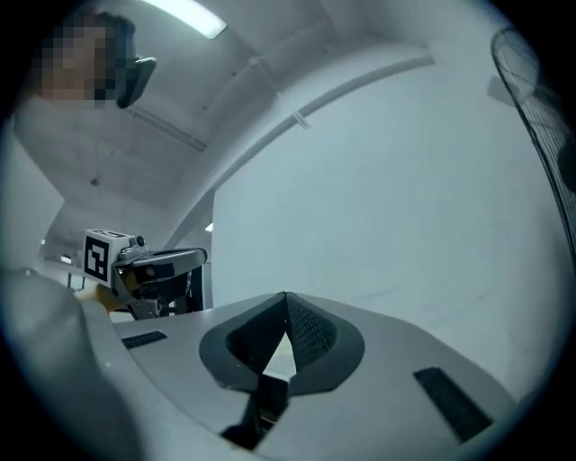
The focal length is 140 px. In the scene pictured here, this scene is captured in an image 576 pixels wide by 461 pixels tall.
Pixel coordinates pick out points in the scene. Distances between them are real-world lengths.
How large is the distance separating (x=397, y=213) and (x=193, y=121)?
2535 mm

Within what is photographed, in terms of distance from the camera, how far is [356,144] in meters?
0.525

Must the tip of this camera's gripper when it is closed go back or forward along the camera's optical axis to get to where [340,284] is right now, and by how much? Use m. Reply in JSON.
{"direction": "forward", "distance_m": 0.336}

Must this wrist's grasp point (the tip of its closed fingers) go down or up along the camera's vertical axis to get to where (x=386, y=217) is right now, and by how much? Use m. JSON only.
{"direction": "up", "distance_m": 0.087}

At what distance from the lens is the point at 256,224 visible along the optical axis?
758 millimetres

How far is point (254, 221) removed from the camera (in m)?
0.775

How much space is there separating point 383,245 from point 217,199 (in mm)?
1254

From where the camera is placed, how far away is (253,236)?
749 mm

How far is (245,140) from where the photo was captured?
1.062 meters

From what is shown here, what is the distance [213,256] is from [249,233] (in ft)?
1.404

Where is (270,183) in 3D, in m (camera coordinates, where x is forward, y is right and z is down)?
(0.777, -0.105, -0.261)

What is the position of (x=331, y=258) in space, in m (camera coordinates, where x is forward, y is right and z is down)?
(0.484, 0.161, 0.117)

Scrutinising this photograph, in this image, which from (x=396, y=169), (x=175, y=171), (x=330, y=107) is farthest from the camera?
(x=175, y=171)

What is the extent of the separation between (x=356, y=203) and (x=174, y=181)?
3.383 meters

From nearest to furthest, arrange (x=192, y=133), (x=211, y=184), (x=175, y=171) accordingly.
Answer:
(x=211, y=184), (x=192, y=133), (x=175, y=171)

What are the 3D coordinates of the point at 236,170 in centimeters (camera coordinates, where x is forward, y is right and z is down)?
(107.9, -44.7, -48.9)

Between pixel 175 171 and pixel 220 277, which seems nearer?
pixel 220 277

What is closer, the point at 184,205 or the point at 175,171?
the point at 184,205

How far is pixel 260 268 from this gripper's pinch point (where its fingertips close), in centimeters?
59.3

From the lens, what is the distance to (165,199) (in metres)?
2.601

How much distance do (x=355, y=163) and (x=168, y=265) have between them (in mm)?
659

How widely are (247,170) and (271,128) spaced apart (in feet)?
1.195

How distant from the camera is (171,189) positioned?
8.075 ft

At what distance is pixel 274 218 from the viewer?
2.265 ft

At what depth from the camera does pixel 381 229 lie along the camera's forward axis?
0.407 meters

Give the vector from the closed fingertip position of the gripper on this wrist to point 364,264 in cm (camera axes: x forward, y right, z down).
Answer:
(30.8, 26.2, 7.1)

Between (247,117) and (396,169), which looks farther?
(247,117)
